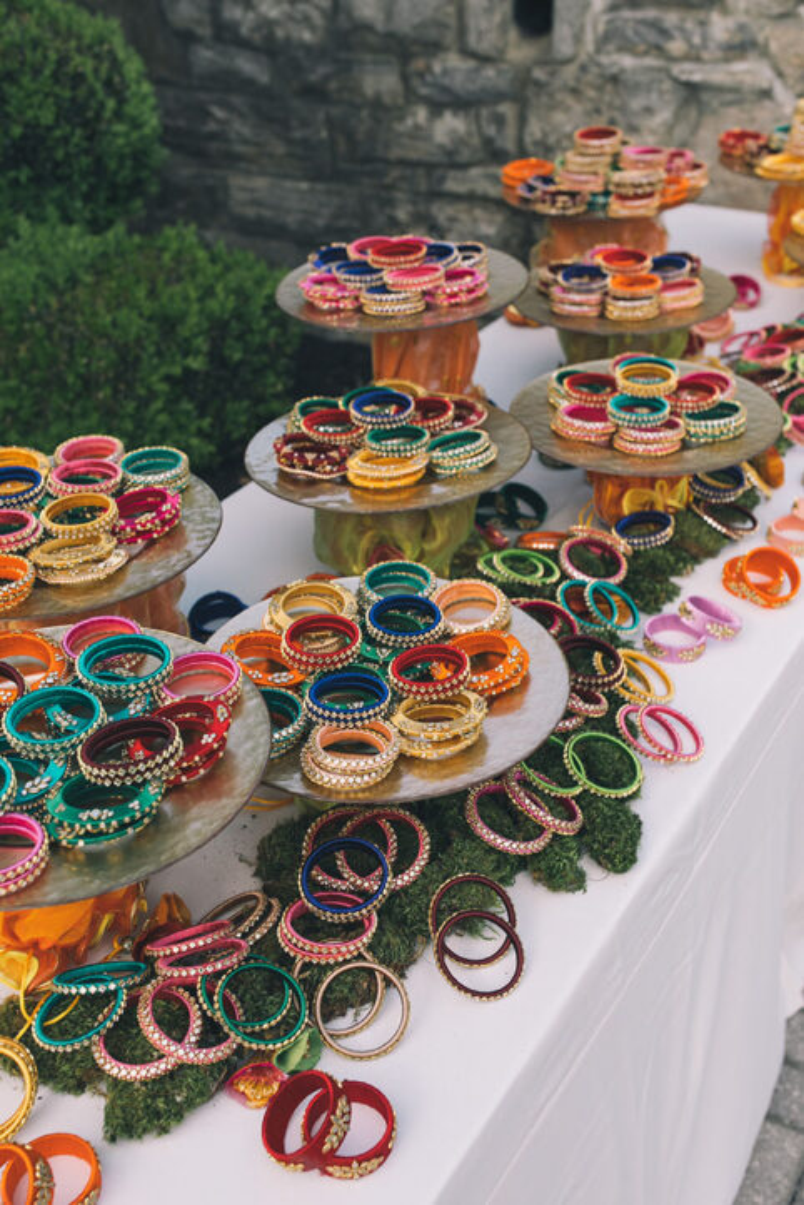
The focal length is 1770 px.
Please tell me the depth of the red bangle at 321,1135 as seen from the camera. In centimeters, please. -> about 112.3 cm
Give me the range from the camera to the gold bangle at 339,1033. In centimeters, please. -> about 121.9 cm
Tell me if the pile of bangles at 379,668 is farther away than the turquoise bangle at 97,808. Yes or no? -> yes
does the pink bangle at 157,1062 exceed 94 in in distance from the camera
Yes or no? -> no
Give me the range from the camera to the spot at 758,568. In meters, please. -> about 1.754 m
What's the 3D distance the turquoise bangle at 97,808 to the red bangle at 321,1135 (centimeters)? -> about 26.2 cm
